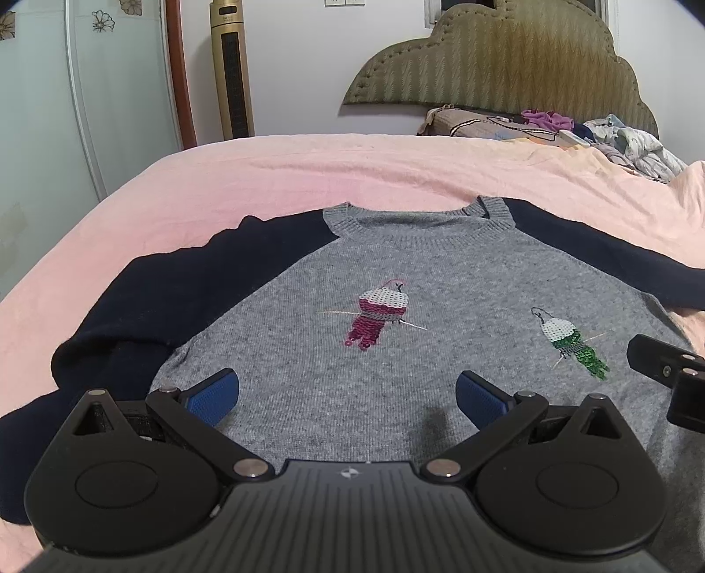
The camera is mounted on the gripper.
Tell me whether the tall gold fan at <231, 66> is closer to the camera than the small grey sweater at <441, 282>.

no

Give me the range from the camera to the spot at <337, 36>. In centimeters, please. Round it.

I'd say 111 cm.

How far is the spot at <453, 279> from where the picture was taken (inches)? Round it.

Close to 10 in.

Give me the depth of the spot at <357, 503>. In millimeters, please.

52 mm, roughly.

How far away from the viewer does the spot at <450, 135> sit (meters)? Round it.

Maybe 1.07 m.

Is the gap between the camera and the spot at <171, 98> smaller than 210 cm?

yes

